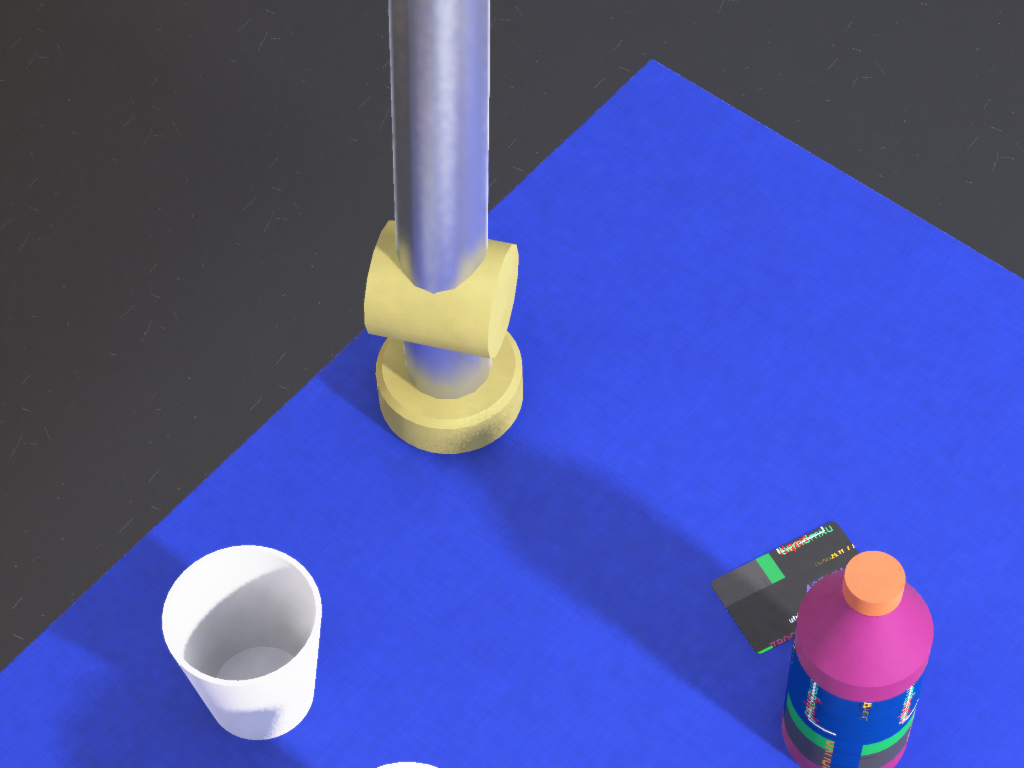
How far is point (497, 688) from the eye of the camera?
4.357 ft

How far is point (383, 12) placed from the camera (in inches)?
108.63

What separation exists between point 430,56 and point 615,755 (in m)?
0.398

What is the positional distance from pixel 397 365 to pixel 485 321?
0.114 metres

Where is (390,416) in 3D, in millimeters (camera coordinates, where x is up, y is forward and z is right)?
(-19, 1411, -73)

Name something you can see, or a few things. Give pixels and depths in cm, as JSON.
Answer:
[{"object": "cup", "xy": [247, 637], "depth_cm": 133.4}, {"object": "card", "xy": [781, 584], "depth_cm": 136.0}]

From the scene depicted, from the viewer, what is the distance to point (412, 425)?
55.01 inches

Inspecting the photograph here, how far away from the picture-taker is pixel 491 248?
1328mm

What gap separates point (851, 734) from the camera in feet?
4.061

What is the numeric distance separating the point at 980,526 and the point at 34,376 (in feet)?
4.422

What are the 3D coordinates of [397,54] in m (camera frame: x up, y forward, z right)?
(0.168, 1.208, -0.059)

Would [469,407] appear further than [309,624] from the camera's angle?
Yes

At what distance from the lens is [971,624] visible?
134.3 cm

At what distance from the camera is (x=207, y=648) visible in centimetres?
131.5

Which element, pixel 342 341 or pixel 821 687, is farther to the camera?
pixel 342 341

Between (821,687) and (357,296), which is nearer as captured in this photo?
(821,687)

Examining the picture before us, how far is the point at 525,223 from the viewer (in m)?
1.515

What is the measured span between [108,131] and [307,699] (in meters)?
1.478
